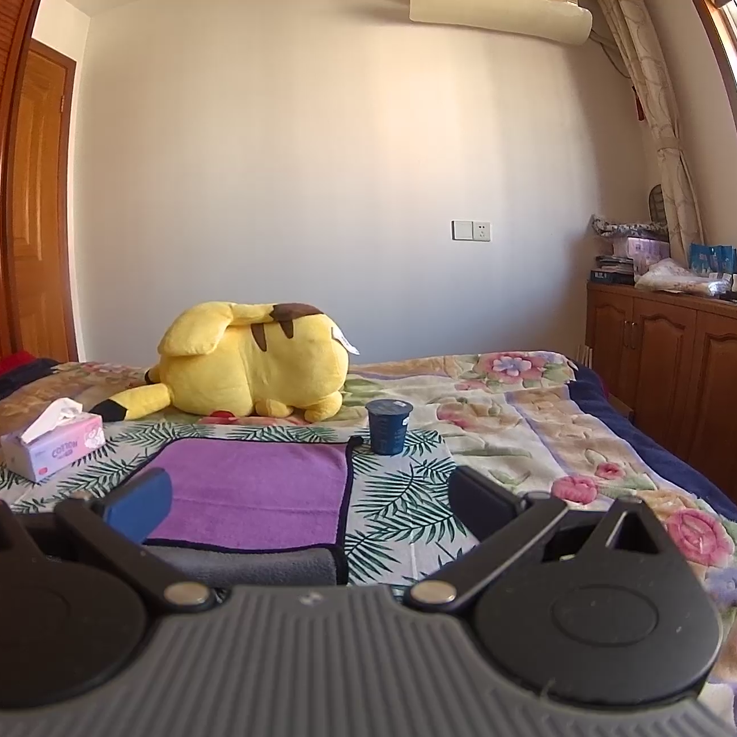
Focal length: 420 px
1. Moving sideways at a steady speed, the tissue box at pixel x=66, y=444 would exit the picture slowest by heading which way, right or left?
Right
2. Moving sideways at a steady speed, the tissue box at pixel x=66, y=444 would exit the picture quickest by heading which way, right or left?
Left
